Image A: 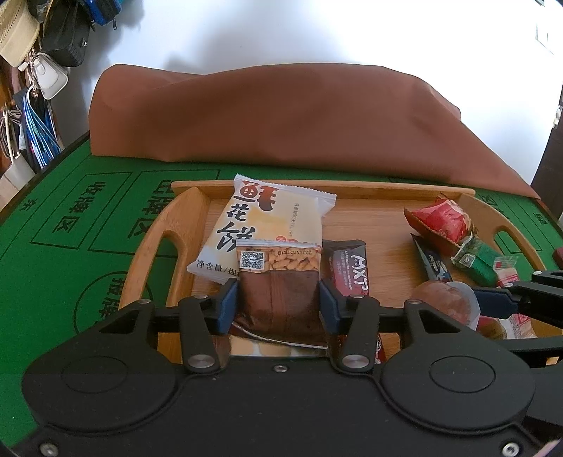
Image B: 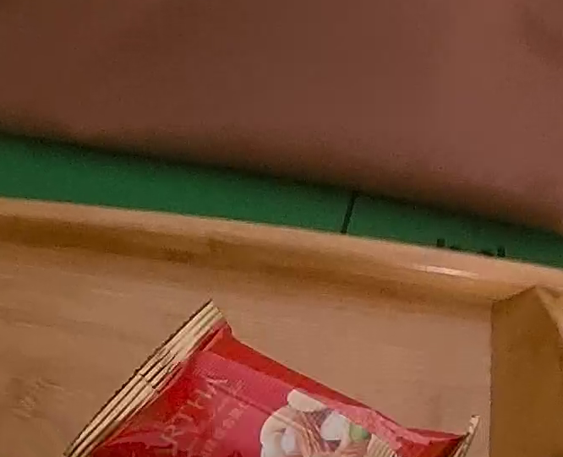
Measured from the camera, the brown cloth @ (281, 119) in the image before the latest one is 33.7 cm away.
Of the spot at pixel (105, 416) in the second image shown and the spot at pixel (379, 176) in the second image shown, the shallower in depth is the spot at pixel (105, 416) in the second image shown.
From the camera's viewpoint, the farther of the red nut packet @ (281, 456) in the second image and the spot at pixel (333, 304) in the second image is the spot at pixel (333, 304) in the second image.
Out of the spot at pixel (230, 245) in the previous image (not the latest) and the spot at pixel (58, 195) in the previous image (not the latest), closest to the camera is the spot at pixel (230, 245) in the previous image (not the latest).
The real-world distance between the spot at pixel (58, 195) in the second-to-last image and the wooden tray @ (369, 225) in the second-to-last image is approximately 41.4 cm.
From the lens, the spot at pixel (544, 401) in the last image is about 18.7 cm away.
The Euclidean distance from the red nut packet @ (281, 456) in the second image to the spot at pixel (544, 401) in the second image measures 11.4 cm.
